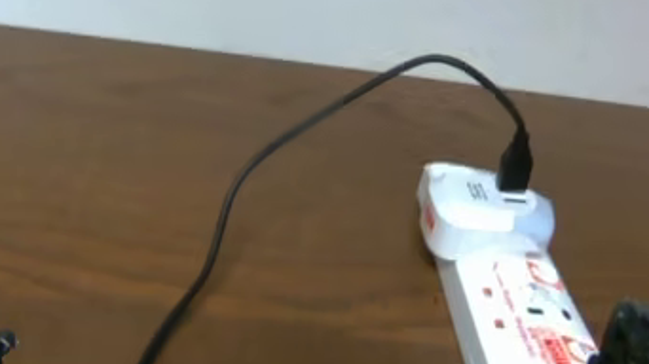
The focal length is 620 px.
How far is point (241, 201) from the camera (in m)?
0.422
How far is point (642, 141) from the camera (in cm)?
56.6
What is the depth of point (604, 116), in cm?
60.7
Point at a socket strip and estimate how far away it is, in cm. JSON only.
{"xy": [524, 336], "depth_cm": 30.6}
